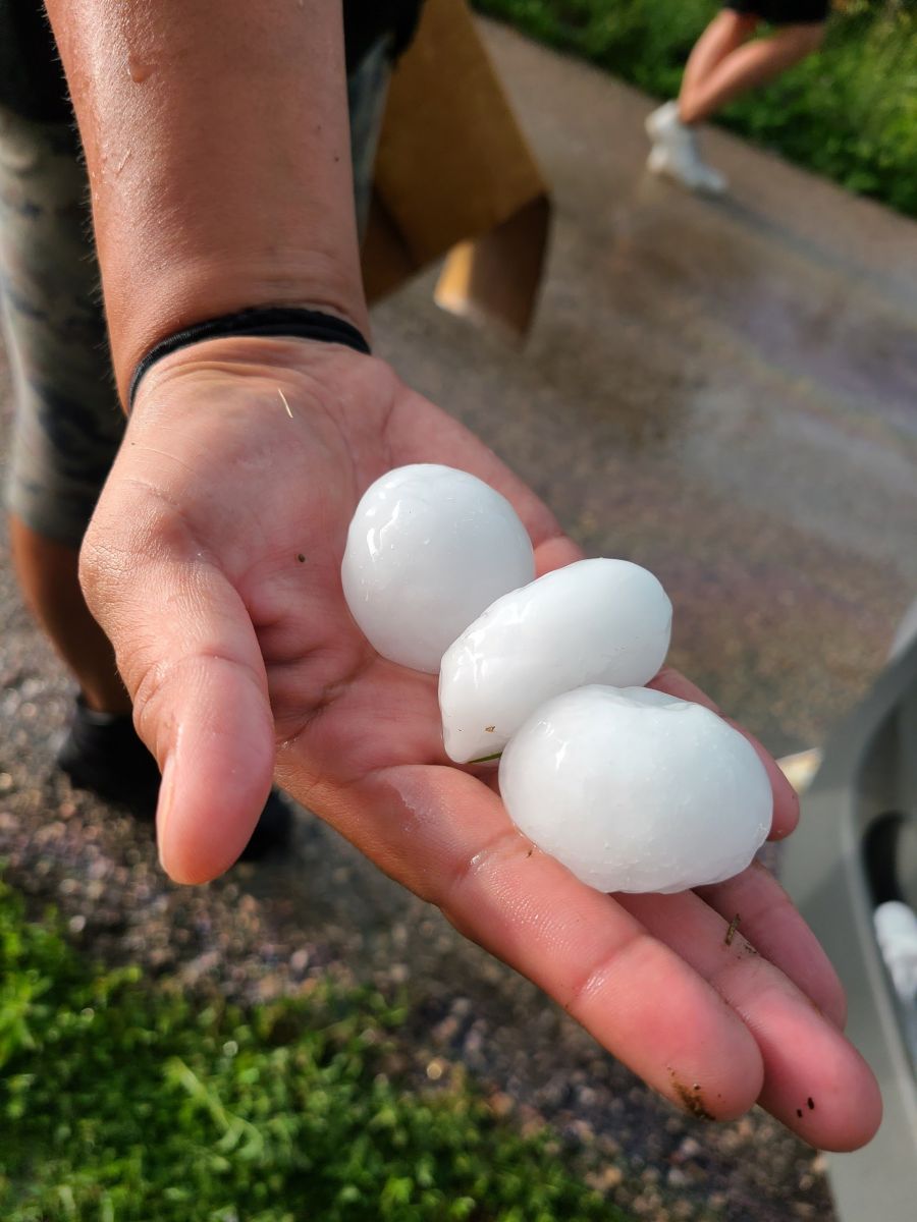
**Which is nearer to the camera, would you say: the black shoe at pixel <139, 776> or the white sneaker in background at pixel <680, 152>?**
black shoe

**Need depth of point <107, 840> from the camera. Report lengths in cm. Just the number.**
175.9

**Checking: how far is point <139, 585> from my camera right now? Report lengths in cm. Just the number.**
113.7

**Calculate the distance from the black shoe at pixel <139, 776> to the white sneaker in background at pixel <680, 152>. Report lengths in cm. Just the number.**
210.8

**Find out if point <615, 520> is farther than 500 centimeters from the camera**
No

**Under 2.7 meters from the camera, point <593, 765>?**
Yes

